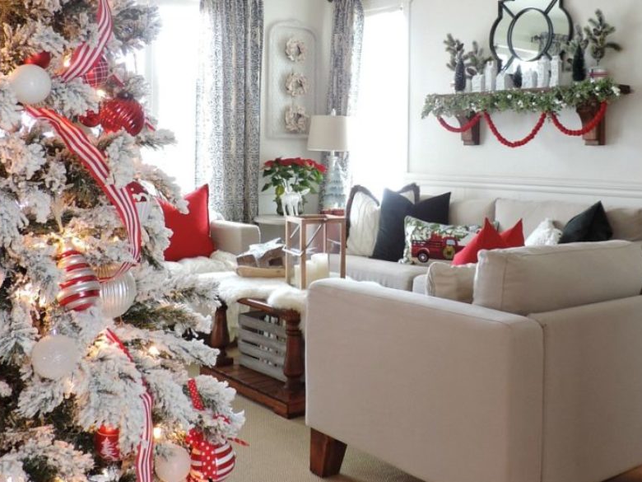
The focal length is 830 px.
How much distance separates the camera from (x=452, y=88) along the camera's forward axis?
5.85 meters

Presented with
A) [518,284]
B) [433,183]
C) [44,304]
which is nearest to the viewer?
[44,304]

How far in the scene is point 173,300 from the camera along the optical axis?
1.78m

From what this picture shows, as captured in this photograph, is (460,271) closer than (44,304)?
No

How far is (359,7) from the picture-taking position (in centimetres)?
666

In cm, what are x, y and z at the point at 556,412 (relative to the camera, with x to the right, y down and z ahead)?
(68, 49, 234)

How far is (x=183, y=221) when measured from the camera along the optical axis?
5380 mm

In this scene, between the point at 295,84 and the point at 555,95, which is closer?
the point at 555,95

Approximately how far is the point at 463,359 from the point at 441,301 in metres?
0.23

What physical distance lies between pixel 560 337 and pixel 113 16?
1.48m

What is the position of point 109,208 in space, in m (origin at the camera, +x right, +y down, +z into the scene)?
(-0.40, -0.06, 1.59)

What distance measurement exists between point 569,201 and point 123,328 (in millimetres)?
3942

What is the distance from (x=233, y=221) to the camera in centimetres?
630

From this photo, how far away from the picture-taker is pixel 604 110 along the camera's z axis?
476cm

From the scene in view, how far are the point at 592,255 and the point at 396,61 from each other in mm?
4213

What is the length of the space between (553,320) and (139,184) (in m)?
1.28

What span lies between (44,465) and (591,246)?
1.79m

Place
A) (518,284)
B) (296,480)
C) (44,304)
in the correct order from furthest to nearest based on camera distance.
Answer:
1. (296,480)
2. (518,284)
3. (44,304)

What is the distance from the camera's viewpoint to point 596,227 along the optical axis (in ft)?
14.4

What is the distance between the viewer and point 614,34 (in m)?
4.84

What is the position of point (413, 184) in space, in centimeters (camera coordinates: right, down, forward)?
(64, -39, 565)

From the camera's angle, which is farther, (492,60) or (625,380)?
(492,60)

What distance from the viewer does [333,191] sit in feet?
21.7
